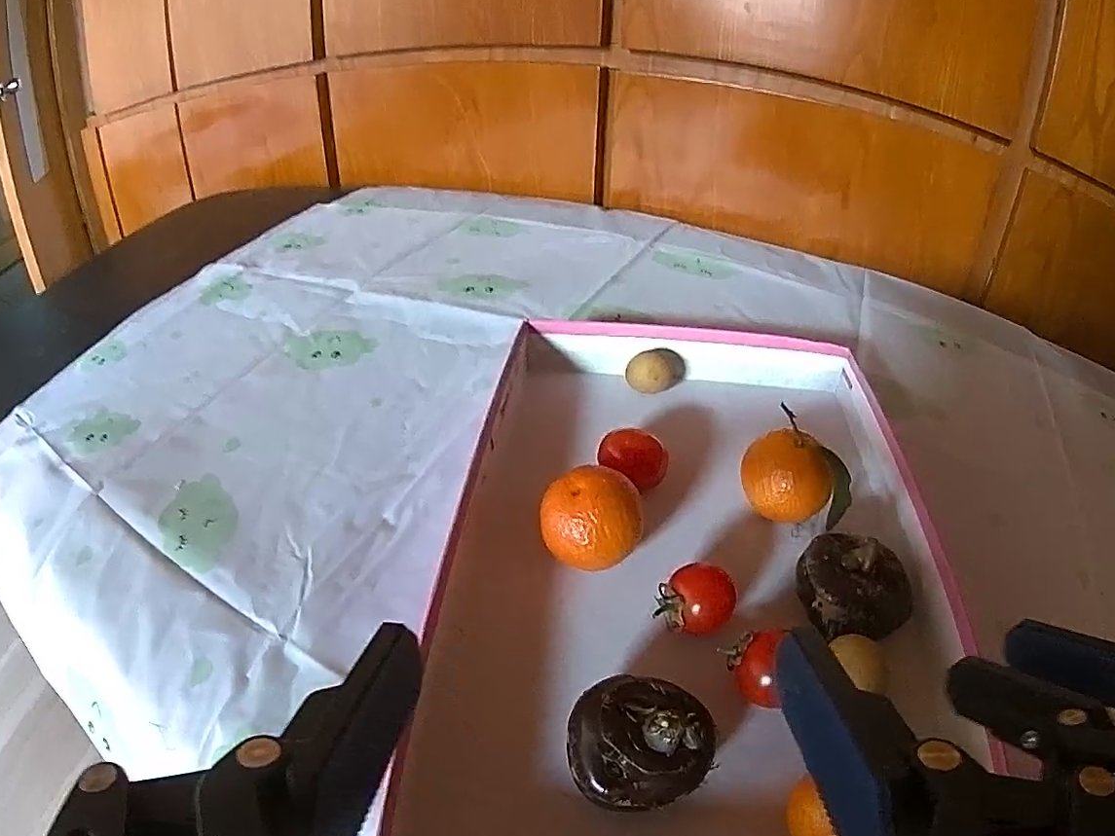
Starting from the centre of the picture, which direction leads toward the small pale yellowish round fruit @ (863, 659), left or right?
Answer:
right
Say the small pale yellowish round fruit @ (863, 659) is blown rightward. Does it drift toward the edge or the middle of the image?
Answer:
the edge
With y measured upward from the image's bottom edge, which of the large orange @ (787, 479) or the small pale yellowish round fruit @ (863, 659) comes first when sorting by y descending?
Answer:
the large orange
